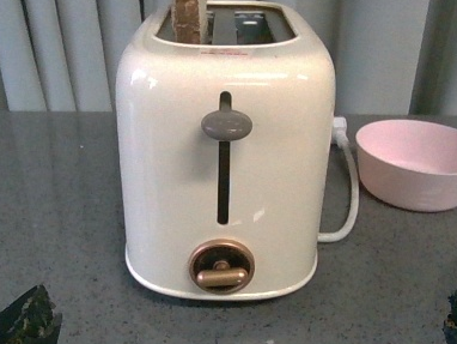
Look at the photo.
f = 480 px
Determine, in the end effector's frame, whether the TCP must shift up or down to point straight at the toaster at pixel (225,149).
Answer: Down
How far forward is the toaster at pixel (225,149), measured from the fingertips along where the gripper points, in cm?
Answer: 15.1 centimeters
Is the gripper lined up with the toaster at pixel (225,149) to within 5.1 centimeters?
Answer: Yep
